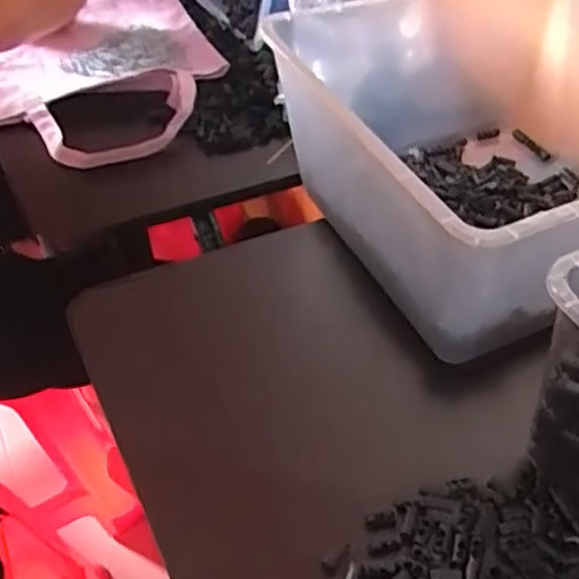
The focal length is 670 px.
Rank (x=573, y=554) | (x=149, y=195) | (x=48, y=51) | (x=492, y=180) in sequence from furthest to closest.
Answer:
(x=48, y=51), (x=149, y=195), (x=492, y=180), (x=573, y=554)

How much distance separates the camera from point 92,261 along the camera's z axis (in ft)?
2.375

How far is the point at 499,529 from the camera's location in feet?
1.210

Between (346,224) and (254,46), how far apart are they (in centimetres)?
31.0

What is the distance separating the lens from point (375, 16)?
0.627m

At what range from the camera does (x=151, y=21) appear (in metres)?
0.897

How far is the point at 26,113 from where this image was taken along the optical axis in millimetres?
716

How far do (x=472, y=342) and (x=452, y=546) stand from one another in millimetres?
151

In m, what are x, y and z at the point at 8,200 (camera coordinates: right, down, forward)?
(-0.288, -0.088, 0.751)

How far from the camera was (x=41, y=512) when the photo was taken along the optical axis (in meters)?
1.070

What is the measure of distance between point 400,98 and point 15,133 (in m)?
0.386

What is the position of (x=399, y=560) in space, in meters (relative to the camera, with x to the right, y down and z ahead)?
(0.063, 0.155, 0.361)

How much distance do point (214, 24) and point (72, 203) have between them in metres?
0.285

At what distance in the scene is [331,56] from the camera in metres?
0.680

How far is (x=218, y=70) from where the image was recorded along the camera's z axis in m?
0.773

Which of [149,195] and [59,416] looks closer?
[149,195]

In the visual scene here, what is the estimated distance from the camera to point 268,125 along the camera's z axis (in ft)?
2.309

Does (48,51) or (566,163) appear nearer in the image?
(566,163)

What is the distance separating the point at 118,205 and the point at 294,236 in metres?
0.245

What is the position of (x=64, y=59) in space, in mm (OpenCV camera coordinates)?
(-247, -254, 825)

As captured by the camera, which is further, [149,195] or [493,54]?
[149,195]

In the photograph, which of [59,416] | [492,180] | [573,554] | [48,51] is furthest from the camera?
[59,416]

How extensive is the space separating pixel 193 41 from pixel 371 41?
246mm
